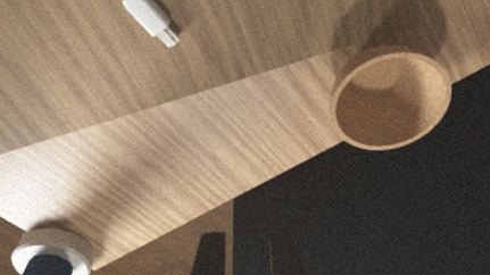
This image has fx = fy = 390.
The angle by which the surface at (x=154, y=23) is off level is 0 degrees.
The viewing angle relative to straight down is 40 degrees.
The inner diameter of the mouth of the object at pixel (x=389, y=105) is 83 mm.
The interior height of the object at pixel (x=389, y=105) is 45 mm.
